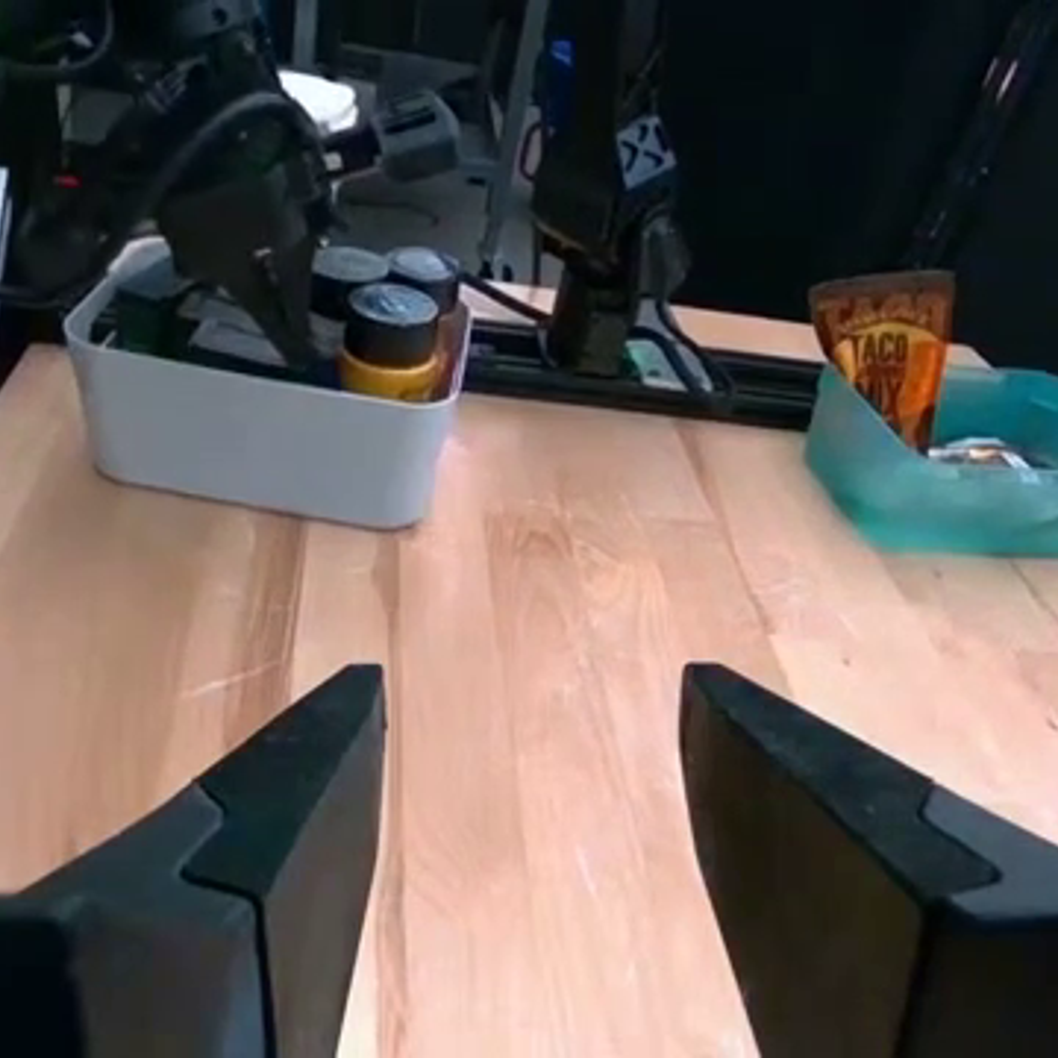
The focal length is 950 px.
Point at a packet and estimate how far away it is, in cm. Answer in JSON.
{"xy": [883, 312], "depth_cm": 56.3}
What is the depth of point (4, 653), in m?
0.392
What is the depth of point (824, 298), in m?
0.572
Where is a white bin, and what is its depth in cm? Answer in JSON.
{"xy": [321, 454], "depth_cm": 46.1}
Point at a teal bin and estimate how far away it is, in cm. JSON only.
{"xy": [1053, 512], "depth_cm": 55.1}
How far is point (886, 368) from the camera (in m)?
0.572
